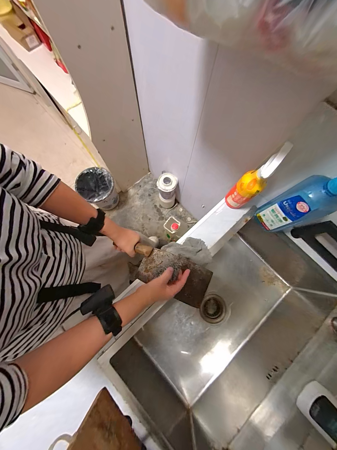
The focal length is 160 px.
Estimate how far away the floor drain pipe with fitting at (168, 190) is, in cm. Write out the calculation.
Edge pixels: (169, 172), (163, 207)
Real span ≈ 25.7 cm
Apparent span = √((169 - 163)² + (207 - 172)²) = 36 px
Depth = focal length · real span / apparent span = 160 · 25.7 / 36 = 114.2 cm
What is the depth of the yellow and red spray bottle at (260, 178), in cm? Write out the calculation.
Edge pixels: (228, 206), (292, 143)
Real span ≈ 25.1 cm
Apparent span = √((292 - 228)² + (206 - 143)²) = 90 px
Depth = focal length · real span / apparent span = 160 · 25.1 / 90 = 44.6 cm
